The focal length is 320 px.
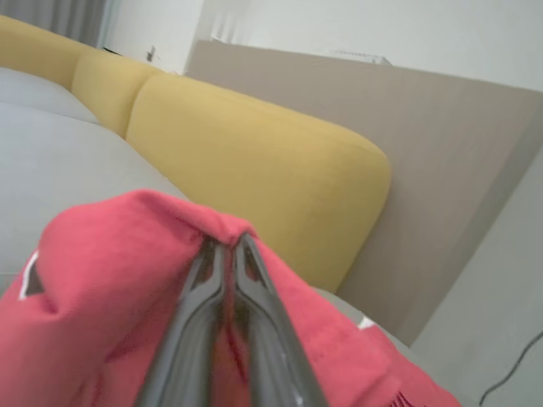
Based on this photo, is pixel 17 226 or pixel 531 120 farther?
pixel 531 120

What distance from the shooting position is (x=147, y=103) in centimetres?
130.5

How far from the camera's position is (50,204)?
1.679ft

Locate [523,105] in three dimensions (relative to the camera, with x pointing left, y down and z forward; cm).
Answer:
(-53.2, -20.9, 74.0)

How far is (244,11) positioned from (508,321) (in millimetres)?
1819

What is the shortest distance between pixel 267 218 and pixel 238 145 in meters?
0.235

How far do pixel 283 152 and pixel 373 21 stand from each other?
863mm

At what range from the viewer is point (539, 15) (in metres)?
0.960

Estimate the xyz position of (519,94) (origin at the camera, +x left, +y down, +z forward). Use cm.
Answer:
(-52.8, -23.3, 74.6)

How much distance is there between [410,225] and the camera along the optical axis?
0.863 m

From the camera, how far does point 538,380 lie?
2.799ft

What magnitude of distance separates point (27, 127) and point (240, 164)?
2.152 feet

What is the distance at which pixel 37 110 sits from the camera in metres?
1.085

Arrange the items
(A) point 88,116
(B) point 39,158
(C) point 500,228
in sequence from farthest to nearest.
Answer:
(A) point 88,116, (C) point 500,228, (B) point 39,158

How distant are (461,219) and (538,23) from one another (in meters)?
0.636

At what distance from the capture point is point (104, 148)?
3.124 ft

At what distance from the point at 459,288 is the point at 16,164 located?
1226 mm

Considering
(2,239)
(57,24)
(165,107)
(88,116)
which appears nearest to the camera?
(2,239)

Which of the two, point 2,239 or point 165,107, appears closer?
point 2,239

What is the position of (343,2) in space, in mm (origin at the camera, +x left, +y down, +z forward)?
(-295, -838, 1389)

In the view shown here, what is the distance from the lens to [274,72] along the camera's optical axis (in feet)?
4.135

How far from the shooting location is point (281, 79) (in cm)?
122.7
